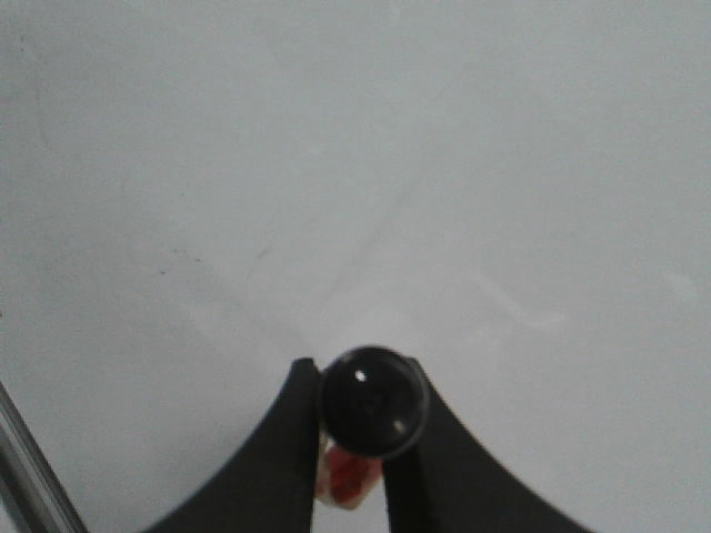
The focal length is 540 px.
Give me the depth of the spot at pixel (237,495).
Depth: 6.9 centimetres.
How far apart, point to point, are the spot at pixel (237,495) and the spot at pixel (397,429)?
Just about 2.6 centimetres.
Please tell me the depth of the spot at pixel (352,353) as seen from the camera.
Its depth is about 8.8 centimetres.
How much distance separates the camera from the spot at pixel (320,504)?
Close to 20.9 centimetres.
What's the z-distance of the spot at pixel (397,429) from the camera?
Approximately 8.4 centimetres.
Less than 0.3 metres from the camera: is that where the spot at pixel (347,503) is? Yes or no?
Yes.
